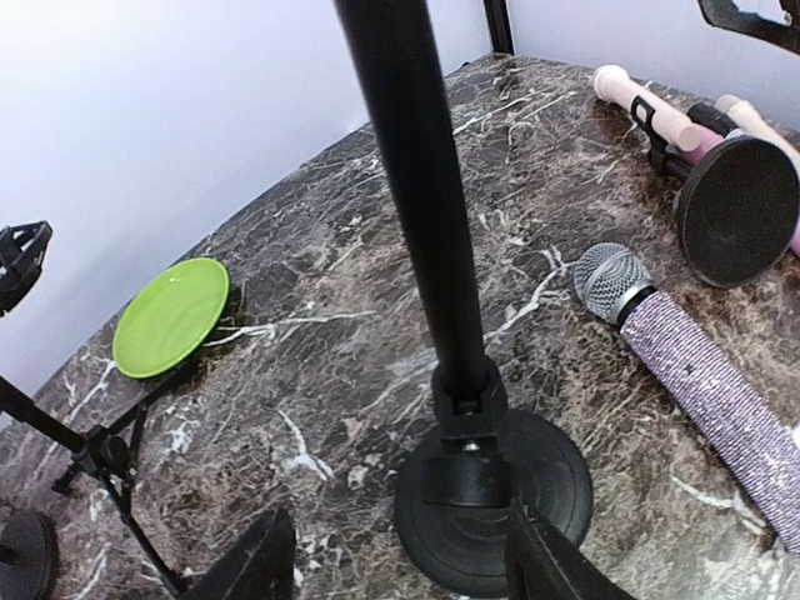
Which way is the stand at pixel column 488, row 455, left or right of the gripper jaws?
right
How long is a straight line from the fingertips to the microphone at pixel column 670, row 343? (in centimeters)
19.8
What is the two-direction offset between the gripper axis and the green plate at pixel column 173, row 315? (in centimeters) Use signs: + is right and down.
-22.9, 9.1
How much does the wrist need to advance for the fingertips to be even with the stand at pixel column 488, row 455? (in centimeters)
1.4
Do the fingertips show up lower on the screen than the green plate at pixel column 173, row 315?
yes
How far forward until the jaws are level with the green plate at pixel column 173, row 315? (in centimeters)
30.2
